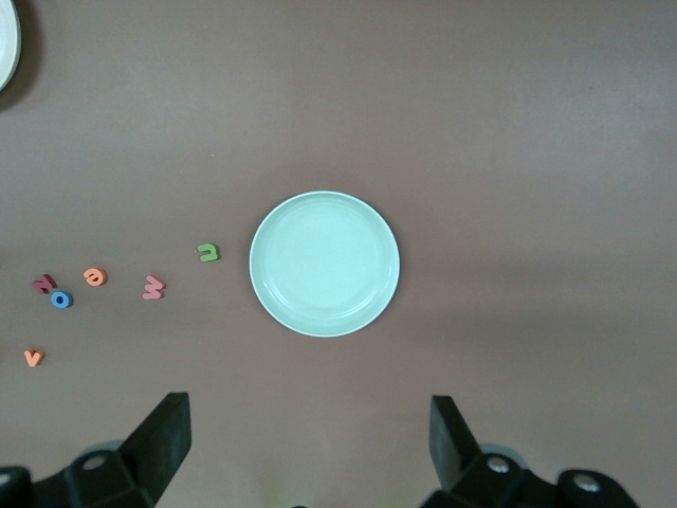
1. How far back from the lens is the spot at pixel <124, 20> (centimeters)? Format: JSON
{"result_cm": 50.6}
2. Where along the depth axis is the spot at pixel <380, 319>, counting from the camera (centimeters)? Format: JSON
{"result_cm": 58.0}
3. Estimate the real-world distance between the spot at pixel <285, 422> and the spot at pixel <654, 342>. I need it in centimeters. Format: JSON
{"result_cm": 54.9}
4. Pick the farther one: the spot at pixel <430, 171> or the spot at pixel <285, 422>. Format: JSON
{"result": "spot at pixel <285, 422>"}
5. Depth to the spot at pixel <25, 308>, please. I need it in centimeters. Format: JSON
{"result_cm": 59.0}
